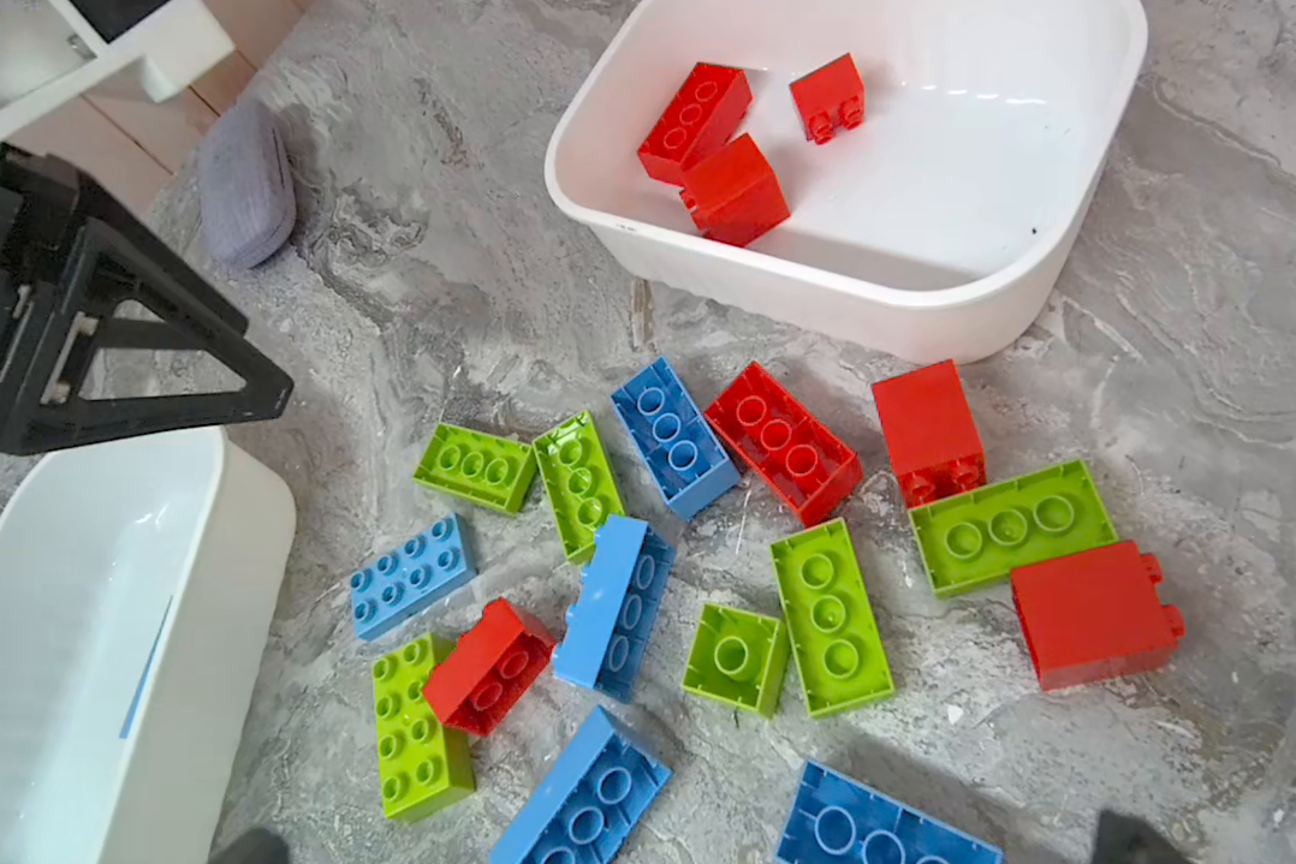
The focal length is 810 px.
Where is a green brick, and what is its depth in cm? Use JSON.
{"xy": [825, 597], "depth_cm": 30.3}
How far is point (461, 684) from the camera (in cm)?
32.3
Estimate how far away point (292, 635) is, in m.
0.411
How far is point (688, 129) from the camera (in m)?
0.429
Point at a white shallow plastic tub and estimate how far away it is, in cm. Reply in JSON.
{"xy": [48, 798], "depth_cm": 42.1}
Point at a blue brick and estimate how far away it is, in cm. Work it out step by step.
Location: (553, 853)
Edge pixels: (536, 789), (618, 847)
Span in the image = √((618 − 536)² + (847 − 789)²) = 100 px
Real span ≈ 3.8 cm
Depth = focal length × real span ÷ span in the image = 810 × 3.8 ÷ 100 = 30.8 cm
